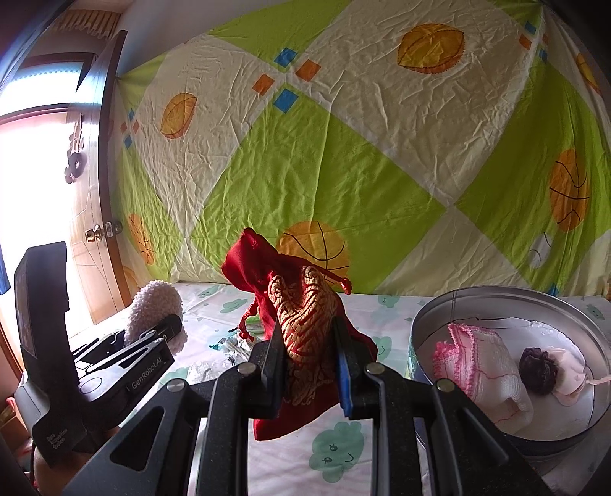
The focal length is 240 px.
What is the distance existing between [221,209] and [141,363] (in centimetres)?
41.0

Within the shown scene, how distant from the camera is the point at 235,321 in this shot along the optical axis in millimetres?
402

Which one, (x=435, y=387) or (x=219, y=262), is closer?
(x=435, y=387)

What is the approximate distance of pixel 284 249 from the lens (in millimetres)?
447

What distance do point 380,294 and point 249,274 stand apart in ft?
1.18

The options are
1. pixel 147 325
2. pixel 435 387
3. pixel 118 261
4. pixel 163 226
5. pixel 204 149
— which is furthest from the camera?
pixel 118 261

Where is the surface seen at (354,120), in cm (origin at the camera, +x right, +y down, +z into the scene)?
(7.4, -22.9, 32.4)

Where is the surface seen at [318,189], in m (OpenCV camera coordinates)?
(0.018, -0.123, 0.383)

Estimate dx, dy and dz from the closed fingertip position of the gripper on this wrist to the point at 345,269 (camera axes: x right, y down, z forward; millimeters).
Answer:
(67, -23, 305)

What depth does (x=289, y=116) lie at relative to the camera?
0.35 m

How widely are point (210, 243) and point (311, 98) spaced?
37.6cm

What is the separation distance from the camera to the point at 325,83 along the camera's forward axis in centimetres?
31.4

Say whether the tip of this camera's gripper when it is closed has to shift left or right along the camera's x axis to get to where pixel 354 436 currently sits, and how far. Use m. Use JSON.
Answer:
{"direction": "right", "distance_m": 0.041}

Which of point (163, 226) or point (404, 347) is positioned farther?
point (163, 226)

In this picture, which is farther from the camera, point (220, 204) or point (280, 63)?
point (220, 204)

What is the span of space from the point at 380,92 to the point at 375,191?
0.17 meters

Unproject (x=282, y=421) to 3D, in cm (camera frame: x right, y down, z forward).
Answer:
(-1.1, 7.1, 8.7)

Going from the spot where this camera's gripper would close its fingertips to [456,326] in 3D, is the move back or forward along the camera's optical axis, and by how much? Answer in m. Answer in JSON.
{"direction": "forward", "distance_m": 0.073}

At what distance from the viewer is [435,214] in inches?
13.39

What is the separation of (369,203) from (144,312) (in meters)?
0.34

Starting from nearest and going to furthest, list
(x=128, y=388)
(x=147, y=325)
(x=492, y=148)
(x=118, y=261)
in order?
(x=128, y=388), (x=147, y=325), (x=492, y=148), (x=118, y=261)

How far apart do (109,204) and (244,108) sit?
654 mm

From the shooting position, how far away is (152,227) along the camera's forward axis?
1.866 feet

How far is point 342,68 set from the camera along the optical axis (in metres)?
0.29

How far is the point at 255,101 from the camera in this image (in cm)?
36.3

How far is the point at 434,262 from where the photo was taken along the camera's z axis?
1.251ft

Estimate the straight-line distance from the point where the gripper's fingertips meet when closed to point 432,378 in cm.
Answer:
13.7
